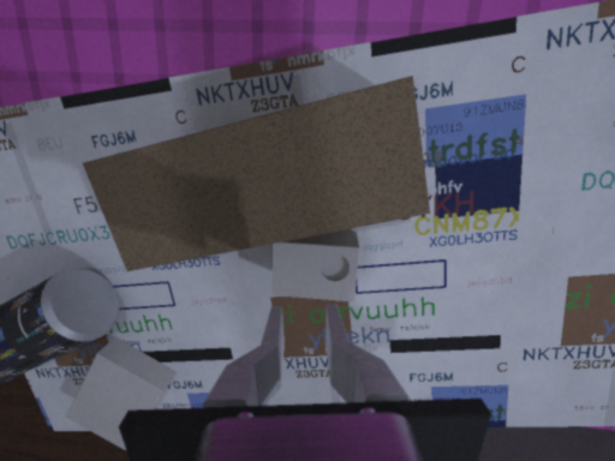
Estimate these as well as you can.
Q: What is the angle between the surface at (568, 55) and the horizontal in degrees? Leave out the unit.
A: 0
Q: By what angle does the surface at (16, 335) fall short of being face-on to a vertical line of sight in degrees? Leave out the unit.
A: 8
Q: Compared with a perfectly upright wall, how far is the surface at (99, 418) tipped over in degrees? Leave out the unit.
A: 90
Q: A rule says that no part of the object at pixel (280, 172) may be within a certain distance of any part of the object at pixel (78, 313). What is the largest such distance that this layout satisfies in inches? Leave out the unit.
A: 3.2
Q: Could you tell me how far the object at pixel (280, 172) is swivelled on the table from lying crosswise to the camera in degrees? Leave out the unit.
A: 13
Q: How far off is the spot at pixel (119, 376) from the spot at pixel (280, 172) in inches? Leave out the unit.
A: 10.5
